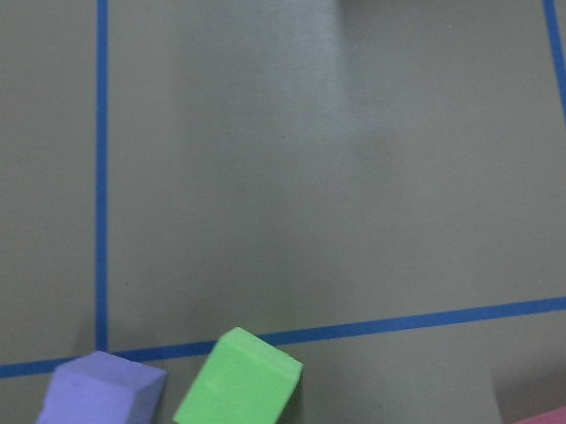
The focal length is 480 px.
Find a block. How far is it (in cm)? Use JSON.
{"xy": [99, 388], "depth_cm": 31.8}
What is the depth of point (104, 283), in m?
0.386
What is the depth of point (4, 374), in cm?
37.6
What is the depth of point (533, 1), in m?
0.418
